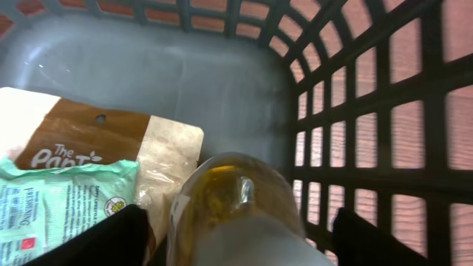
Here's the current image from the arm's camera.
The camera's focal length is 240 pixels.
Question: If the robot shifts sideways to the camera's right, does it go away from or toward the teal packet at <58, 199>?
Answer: away from

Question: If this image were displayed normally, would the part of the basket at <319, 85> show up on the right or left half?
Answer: right

